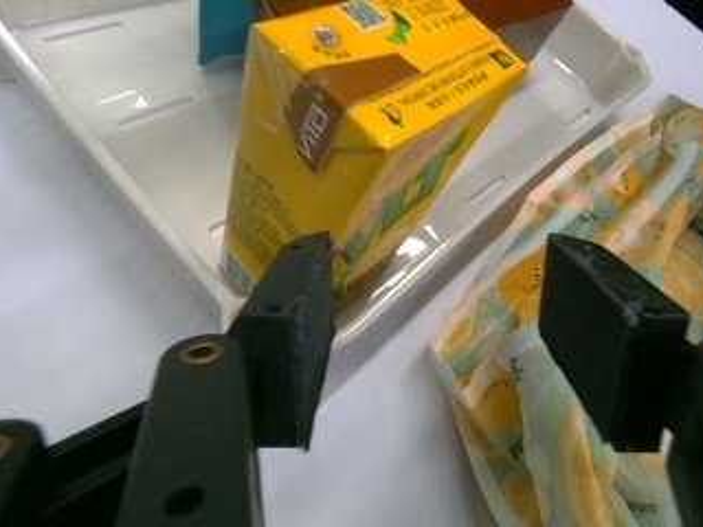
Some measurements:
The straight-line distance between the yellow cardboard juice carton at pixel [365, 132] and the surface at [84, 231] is 13.6 centimeters.
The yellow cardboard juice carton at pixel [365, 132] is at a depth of 9.9 centimeters.
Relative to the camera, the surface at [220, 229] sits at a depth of 20.1 centimeters.
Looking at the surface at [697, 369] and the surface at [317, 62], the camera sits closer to the surface at [697, 369].
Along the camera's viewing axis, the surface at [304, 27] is 10.7 centimeters out.
